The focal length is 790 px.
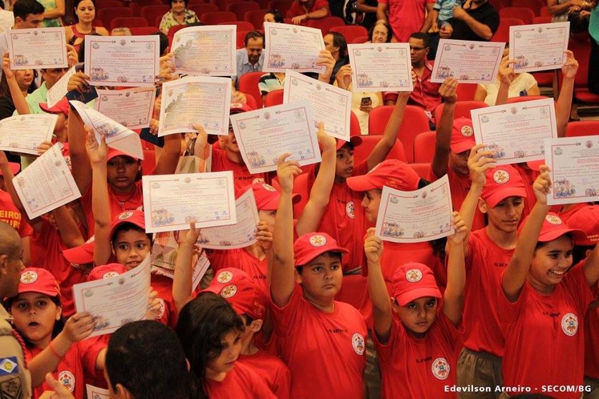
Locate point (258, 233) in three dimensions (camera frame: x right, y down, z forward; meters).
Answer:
(-0.19, 0.15, 3.59)

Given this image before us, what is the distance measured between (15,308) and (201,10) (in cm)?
693

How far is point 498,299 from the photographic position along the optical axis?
3.71 m

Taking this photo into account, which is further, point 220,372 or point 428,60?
point 428,60

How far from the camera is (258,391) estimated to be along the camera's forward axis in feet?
10.1

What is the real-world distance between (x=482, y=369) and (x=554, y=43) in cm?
217

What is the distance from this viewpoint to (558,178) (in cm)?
357

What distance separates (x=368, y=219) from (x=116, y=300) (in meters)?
1.72

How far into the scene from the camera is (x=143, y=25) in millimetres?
9430

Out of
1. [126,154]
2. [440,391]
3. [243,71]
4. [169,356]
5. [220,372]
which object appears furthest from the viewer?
[243,71]

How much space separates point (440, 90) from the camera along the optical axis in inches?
185

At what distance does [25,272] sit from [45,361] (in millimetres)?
566

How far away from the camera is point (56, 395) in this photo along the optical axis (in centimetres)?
255

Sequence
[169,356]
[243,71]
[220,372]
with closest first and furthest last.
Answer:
[169,356]
[220,372]
[243,71]

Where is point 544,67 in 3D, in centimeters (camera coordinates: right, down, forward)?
(151, -82, 489)

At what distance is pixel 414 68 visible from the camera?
22.0 ft

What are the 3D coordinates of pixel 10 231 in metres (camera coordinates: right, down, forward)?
(-1.05, 0.12, 2.88)

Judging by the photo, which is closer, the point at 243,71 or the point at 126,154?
the point at 126,154

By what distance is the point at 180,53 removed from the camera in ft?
14.9

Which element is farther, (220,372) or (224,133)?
(224,133)

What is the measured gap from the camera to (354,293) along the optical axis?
4.14m

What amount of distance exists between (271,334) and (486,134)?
1.49 m

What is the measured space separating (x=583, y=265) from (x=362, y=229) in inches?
47.9
